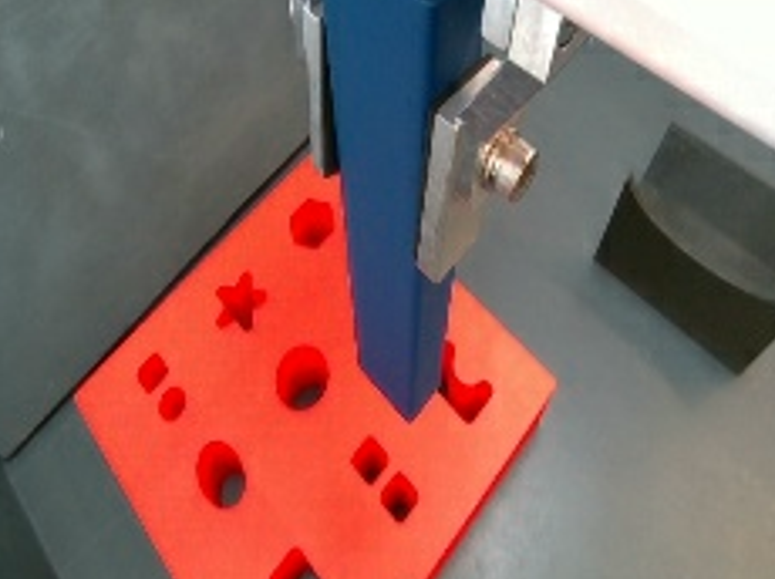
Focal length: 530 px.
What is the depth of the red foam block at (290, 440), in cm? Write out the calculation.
Real size ≈ 22.9 cm
Edges: (155, 313), (432, 574)
Size in pixels = √((432 − 155)² + (574 − 313)²) = 381 px
Distance from the camera = focal length × real size / size in pixels = 530 × 22.9 / 381 = 31.9 cm
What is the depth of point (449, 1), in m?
0.10
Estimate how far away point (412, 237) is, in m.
0.15
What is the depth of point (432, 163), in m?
0.12
